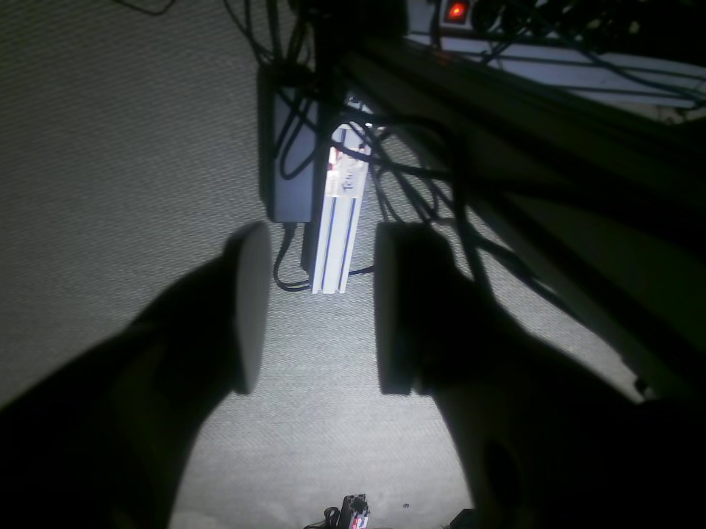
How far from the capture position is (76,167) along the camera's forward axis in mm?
564

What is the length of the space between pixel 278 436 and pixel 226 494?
310 millimetres

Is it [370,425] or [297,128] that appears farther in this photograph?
[370,425]

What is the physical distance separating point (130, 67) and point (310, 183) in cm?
27.9

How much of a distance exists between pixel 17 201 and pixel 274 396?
0.627 metres

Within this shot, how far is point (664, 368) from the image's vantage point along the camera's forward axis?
122 mm

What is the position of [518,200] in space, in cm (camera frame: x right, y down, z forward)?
(7.5, -2.9, 18.5)

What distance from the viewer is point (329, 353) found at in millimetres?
881

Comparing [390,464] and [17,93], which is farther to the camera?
[390,464]

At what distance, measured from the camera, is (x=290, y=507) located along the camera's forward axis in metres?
1.232

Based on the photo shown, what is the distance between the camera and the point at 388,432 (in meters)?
1.089

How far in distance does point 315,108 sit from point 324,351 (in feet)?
1.733

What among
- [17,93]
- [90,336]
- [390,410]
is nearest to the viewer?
[17,93]

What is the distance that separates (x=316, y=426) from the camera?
1019mm

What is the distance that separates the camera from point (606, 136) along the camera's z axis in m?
0.148

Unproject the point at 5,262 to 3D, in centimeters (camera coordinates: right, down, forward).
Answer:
(-57.1, -0.3, 62.5)

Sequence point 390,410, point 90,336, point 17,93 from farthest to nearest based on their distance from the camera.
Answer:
point 390,410, point 90,336, point 17,93

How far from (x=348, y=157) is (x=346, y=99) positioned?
9.7cm

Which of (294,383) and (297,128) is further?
(294,383)

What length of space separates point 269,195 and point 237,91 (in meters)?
0.150

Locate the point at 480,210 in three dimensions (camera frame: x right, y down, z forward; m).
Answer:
(0.066, -0.028, 0.211)

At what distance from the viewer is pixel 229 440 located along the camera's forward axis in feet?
3.263

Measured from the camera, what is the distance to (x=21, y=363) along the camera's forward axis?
0.744 meters
